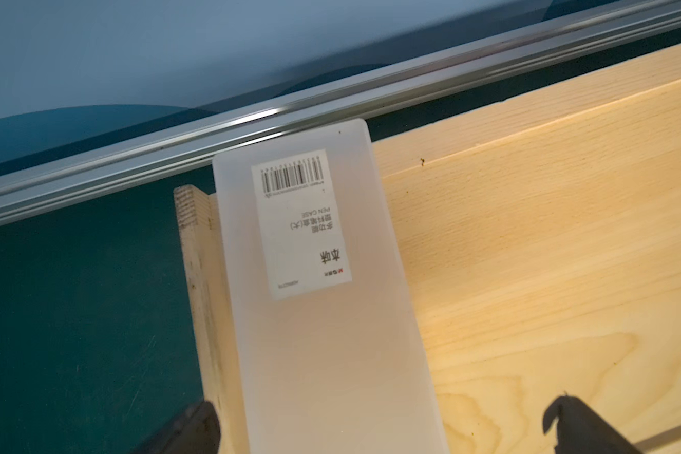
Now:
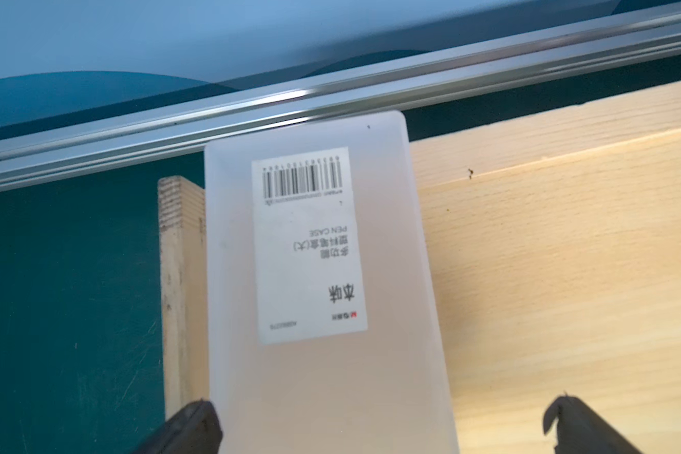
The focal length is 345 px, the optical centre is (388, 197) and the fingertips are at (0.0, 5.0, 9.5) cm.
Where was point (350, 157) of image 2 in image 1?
[327, 156]
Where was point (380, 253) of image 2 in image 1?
[357, 224]
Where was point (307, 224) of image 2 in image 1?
[299, 209]
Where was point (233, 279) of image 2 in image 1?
[247, 252]
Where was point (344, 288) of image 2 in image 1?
[331, 252]
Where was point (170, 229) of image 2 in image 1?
[187, 227]
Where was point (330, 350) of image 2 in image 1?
[325, 298]
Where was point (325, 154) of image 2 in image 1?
[308, 156]
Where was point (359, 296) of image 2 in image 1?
[344, 256]
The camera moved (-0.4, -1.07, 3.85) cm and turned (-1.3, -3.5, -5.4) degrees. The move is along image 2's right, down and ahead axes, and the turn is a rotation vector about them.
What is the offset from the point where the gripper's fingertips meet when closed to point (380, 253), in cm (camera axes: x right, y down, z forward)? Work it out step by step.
Match in image 1: (357, 224)
Lens distortion: small
Corrected for the turn = (357, 224) rotated by (1.3, 3.5, 5.4) degrees = (376, 214)
Disparity in y = 214 - 253 = -39 px
Pixels from centre = 214 - 197 = 17 px
Depth = (focal length · move down - pixels from centre · move ahead) / disparity = (345 · (-1.07) - 17 · 3.85) / (-39) = (-369.15 - 65.45) / (-39) = -434.6 / (-39) = 11.1 cm
Right of the camera = (x - centre x) · depth / focal length = (380 - 388) · 11.1 / 345 = -0.3 cm
Down from the camera = (y - centre y) · depth / focal length = (253 - 197) · 11.1 / 345 = 1.8 cm
From the fingertips = (right, down, depth) - fingertips = (-0.3, 1.8, 11.1) - (0.0, 5.0, 9.5) = (-0.3, -3.2, 1.6) cm
If I closed now, would that point be between the fingertips? no
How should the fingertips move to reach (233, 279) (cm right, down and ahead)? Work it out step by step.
Match in image 1: (247, 252)
Lens distortion: small
Corrected for the turn = (247, 252) rotated by (1.3, 3.5, 5.4) degrees = (267, 231)
Disparity in y = 231 - 279 = -48 px
Pixels from centre = 231 - 197 = 34 px
Depth = (focal length · move down - pixels from centre · move ahead) / disparity = (345 · (-1.07) - 34 · 3.85) / (-48) = (-369.15 - 130.9) / (-48) = -500.05 / (-48) = 10.4 cm
Right of the camera ≈ -4.7 cm
Down from the camera ≈ 2.3 cm
From the fingertips = (right, down, depth) - fingertips = (-4.7, 2.3, 10.4) - (0.0, 5.0, 9.5) = (-4.7, -2.7, 0.9) cm
If I closed now, would that point be between the fingertips? no
